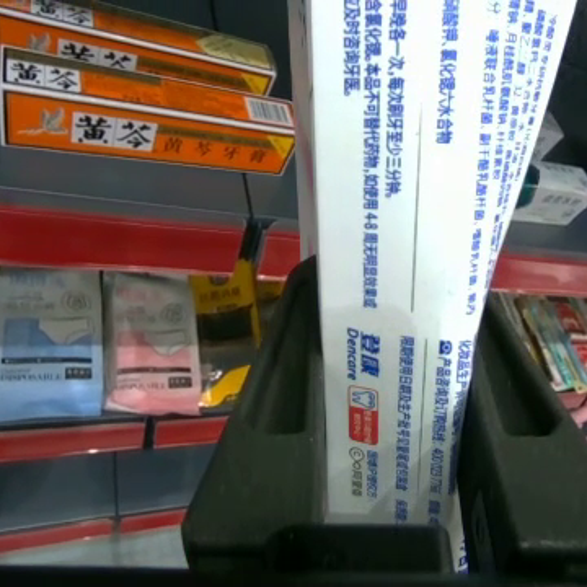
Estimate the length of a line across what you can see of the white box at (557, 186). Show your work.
Real size ≈ 6.0 cm
Edge pixels: (554, 224), (559, 166)
Size in the image = √((559 − 554)² + (224 − 166)²) = 58 px
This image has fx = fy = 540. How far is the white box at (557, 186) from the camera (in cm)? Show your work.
Depth = focal length × real size / size in the image = 540 × 6.0 / 58 = 55.9 cm
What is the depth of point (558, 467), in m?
0.072
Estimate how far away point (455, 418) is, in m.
0.086
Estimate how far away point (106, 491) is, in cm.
98.6
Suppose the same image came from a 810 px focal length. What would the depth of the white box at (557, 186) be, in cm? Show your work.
Depth = focal length × real size / size in the image = 810 × 6.0 / 58 = 83.8 cm
